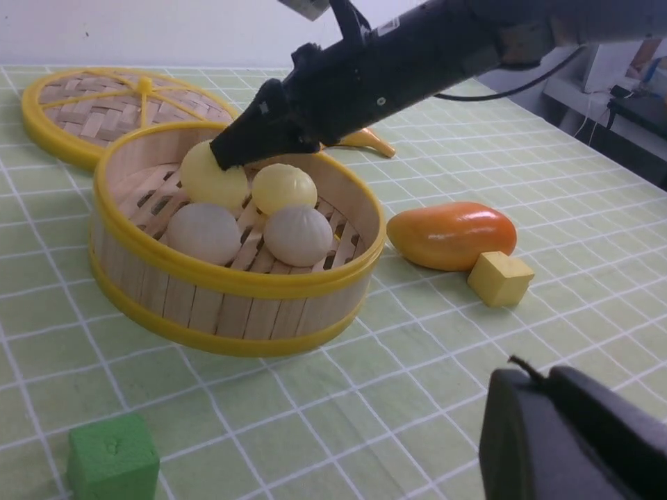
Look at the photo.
- the point at 661,142/the point at 332,321 closer to camera: point at 332,321
- the basket located at 235,278 rearward offset from the point at 81,450 (inches): 4
